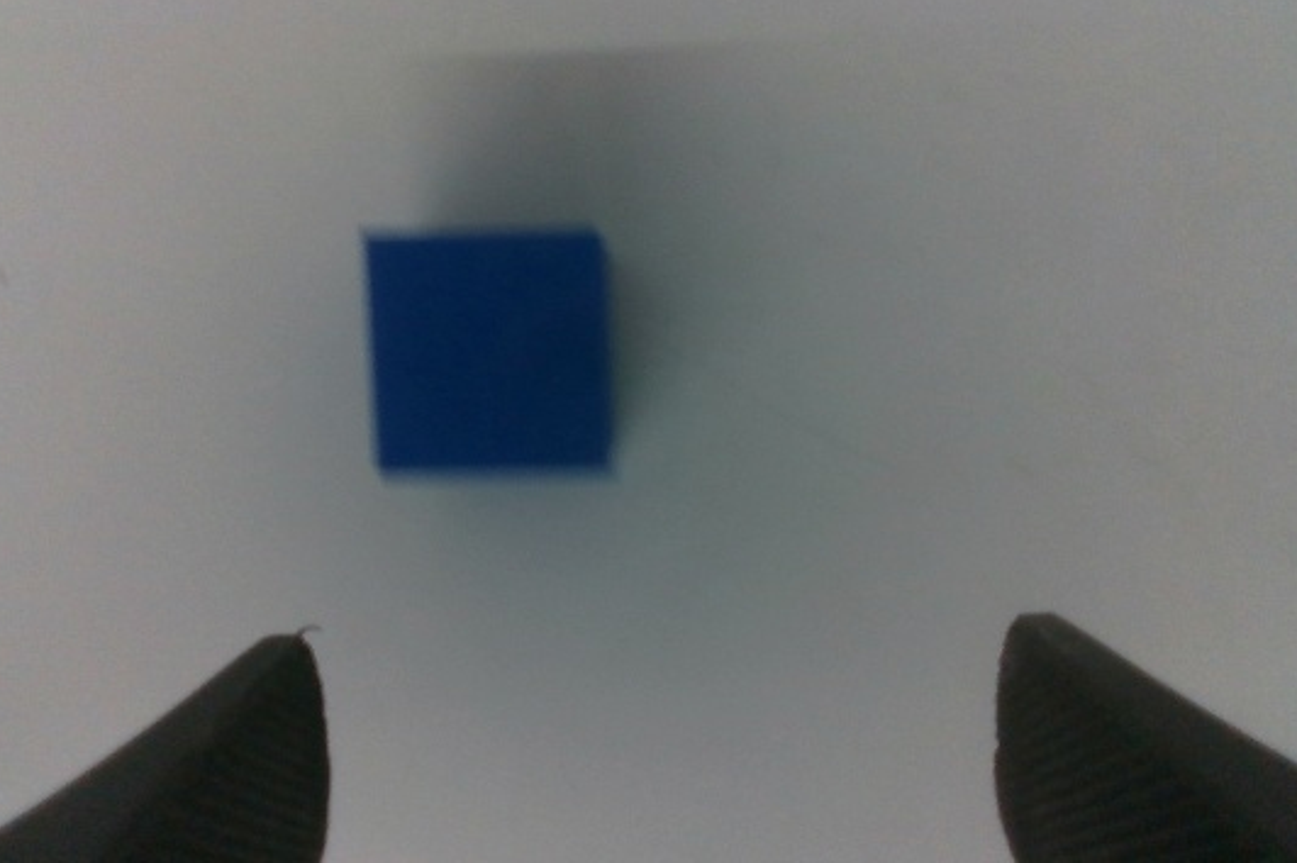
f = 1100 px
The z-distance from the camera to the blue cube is 23 cm.
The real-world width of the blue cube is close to 5 cm.
